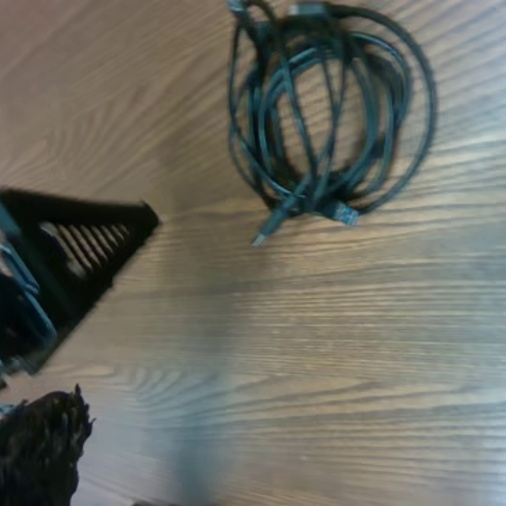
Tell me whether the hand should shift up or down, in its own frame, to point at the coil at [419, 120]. Up
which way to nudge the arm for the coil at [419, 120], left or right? Right
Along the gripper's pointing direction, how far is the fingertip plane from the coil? 22.3 centimeters
